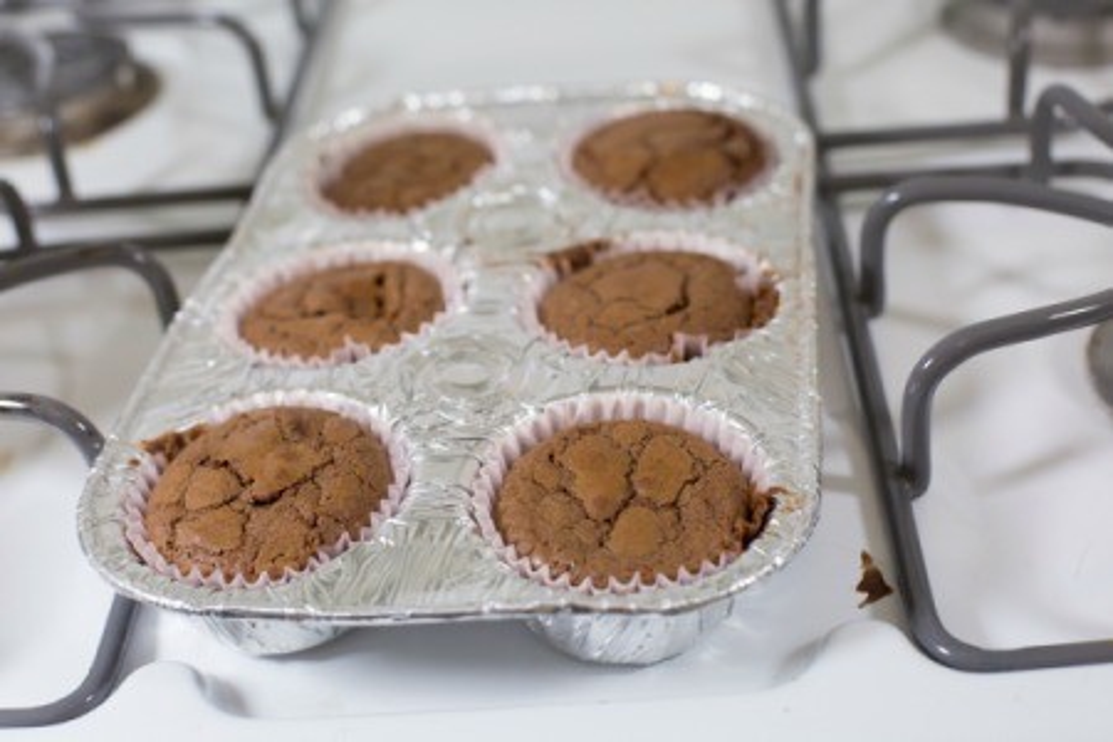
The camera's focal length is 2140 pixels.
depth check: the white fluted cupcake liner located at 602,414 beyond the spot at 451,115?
no
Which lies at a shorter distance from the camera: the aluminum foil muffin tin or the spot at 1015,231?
aluminum foil muffin tin
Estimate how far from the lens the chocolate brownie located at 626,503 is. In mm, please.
494
